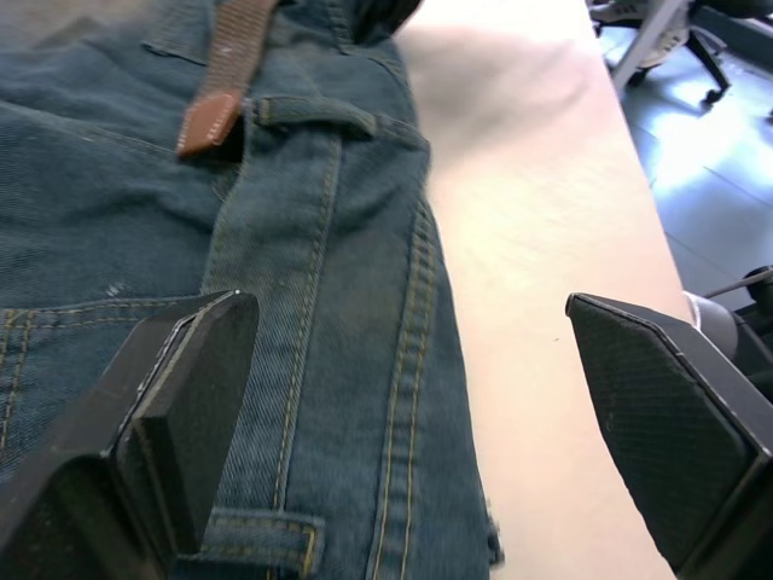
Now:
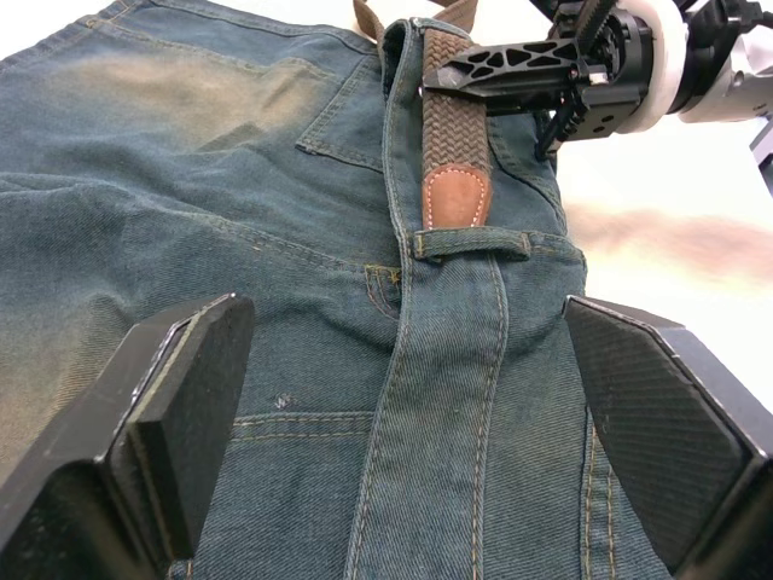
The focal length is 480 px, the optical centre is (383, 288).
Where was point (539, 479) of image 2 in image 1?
[359, 339]
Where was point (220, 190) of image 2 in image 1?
[51, 88]
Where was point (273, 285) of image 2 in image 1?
[108, 181]
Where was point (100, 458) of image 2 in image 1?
on the gripper
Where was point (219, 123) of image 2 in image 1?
[54, 20]
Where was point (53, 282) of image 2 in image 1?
out of view
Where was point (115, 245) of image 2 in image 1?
out of view
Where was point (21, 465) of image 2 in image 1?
on the gripper
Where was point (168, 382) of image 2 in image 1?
on the gripper
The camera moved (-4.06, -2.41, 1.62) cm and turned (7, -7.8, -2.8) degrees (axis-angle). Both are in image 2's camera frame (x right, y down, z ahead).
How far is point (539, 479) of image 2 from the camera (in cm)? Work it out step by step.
Match in image 1: (359, 339)
Lens distortion: small
Corrected for the turn = (359, 339) rotated by (-7, 7.8, 2.8) degrees = (421, 400)
Parallax in x = 421 - 539 = -118 px
Pixels from centre = 421 - 383 = 38 px
Depth = (focal length × move right - pixels from centre × move ahead) / parallax = (480 × (-4.06) - 38 × 1.62) / (-118) = (-1948.8 - 61.56) / (-118) = -2010.36 / (-118) = 17.0 cm
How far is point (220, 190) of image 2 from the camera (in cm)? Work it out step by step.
Match in image 1: (51, 88)
Lens distortion: small
Corrected for the turn = (51, 88) rotated by (-7, 7.8, 2.8) degrees = (158, 153)
Parallax in x = 158 - 220 = -62 px
Pixels from centre = 158 - 383 = -225 px
Depth = (focal length × move right - pixels from centre × move ahead) / parallax = (480 × (-4.06) - (-225) × 1.62) / (-62) = (-1948.8 - (-364.5)) / (-62) = -1584.3 / (-62) = 25.6 cm
